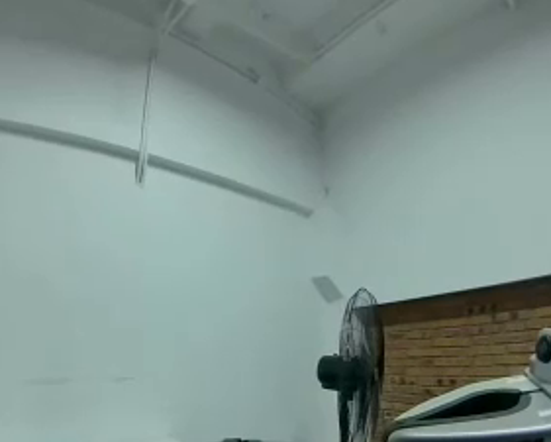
Prompt: Pick the nearer of the point at (434, 118) and the point at (14, 99).
Response: point at (14, 99)

Prompt: Pick the nearer of the point at (199, 270) and the point at (334, 83).
Response: point at (199, 270)

Prompt: Pick the nearer of the point at (263, 258) and the point at (222, 307).
Response: point at (222, 307)

Prompt: how far apart the point at (334, 83) and the point at (222, 307)
In m, please.
Response: 1.91

Prompt: How far into the scene is the point at (193, 142), counting from the camera? In m, please.
Response: 1.59

Prompt: Taking depth into account, what's the distance between the point at (263, 258) and the point at (14, 99)? In m, please.
Response: 1.48

Prompt: Estimate the true distance between the point at (434, 118) and the point at (199, 270). In m, please.
Response: 1.68

